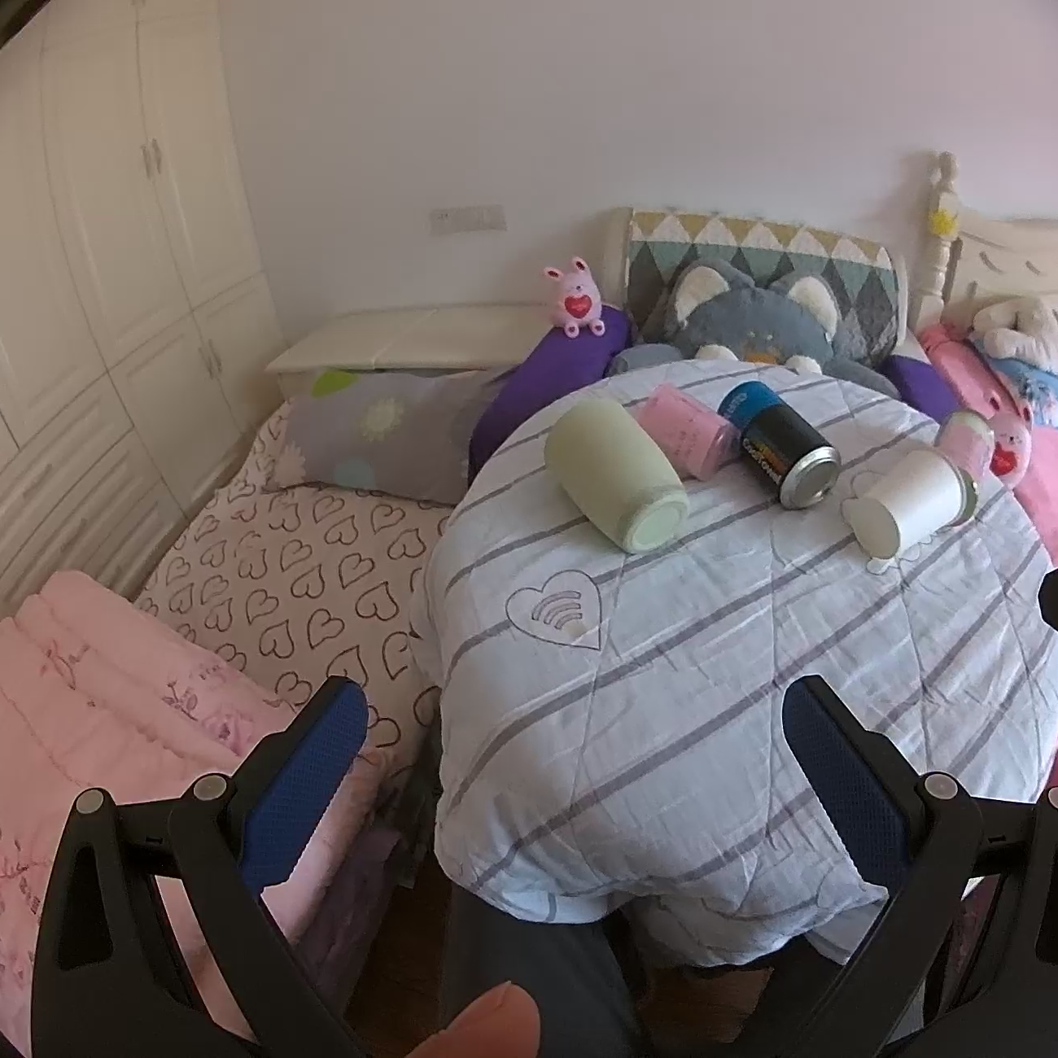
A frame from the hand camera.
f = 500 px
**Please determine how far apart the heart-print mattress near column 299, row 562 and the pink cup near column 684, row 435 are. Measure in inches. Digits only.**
35.7

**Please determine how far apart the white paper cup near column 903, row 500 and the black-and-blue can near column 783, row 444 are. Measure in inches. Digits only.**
4.1

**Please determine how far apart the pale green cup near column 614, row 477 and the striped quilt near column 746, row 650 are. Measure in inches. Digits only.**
5.7

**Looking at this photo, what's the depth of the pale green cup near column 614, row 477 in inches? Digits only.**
13.3

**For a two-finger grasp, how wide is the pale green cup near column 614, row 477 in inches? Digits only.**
2.8

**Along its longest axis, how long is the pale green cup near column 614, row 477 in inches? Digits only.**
4.8

